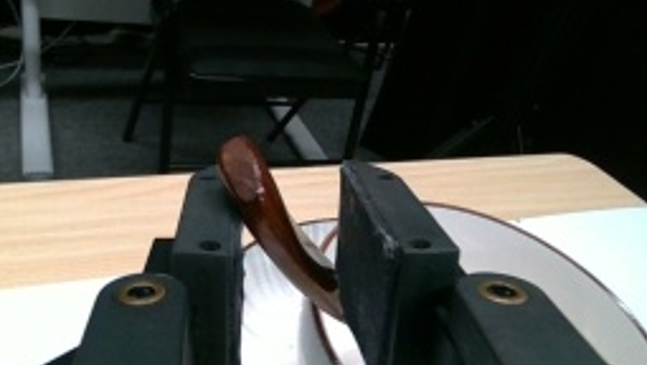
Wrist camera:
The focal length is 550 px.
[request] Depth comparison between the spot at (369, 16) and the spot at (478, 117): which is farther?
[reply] The spot at (369, 16)
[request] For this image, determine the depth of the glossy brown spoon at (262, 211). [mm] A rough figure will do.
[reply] 93 mm
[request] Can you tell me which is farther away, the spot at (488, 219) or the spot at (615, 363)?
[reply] The spot at (488, 219)
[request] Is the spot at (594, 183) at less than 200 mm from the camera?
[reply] No
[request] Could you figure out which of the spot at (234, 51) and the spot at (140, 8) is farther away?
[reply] The spot at (140, 8)
